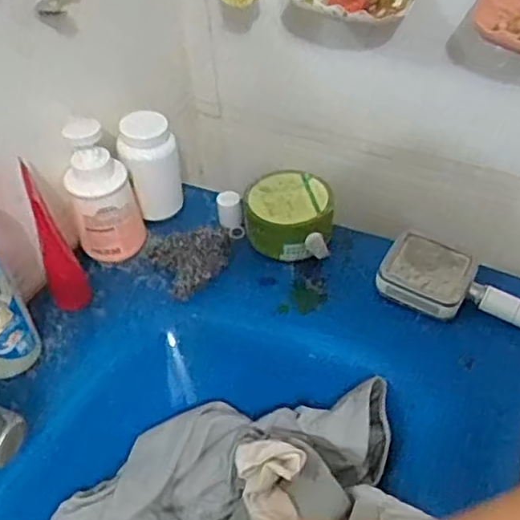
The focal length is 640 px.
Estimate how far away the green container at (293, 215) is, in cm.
75.0
